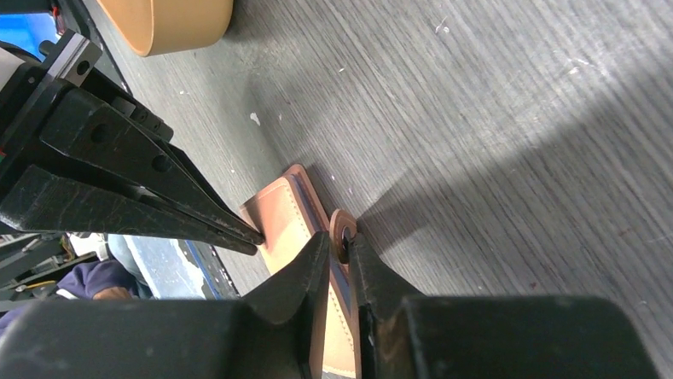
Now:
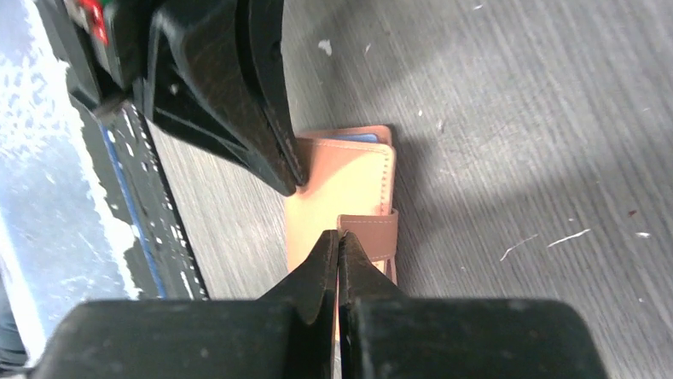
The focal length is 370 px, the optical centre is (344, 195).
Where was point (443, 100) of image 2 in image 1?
[345, 164]
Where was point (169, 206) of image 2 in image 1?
[213, 253]
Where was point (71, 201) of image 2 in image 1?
[164, 247]
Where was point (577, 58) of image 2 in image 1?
[435, 115]
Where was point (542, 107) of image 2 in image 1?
[420, 168]
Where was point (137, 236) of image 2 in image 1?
[203, 277]
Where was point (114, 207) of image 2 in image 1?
[185, 253]
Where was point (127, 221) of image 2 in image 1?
[195, 264]
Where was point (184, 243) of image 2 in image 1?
[231, 283]
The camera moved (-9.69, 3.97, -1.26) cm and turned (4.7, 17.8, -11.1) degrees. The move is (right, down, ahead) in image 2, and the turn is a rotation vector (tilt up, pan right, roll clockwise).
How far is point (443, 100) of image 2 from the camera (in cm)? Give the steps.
Same point in image 1: (345, 164)
Lens distortion: small
With the camera's turn undone = (345, 164) rotated by (-4.7, -17.8, 11.1) degrees = (231, 183)
Parallax in x = 231 - 443 = -212 px
Pixels from centre = 231 - 344 = -113 px
Depth = (focal length * move right - pixels from centre * move ahead) / parallax = (370 * (-9.69) - (-113) * (-1.26)) / (-212) = (-3585.3 - 142.38) / (-212) = -3727.68 / (-212) = 17.6 cm
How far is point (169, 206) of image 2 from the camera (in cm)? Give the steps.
Same point in image 1: (213, 253)
Lens distortion: small
With the camera's turn undone = (213, 253) rotated by (-4.7, -17.8, 11.1) degrees = (44, 254)
Parallax in x = 44 - 169 = -125 px
Pixels from centre = 44 - 344 = -300 px
Depth = (focal length * move right - pixels from centre * move ahead) / parallax = (370 * (-9.69) - (-300) * (-1.26)) / (-125) = (-3585.3 - 378) / (-125) = -3963.3 / (-125) = 31.7 cm
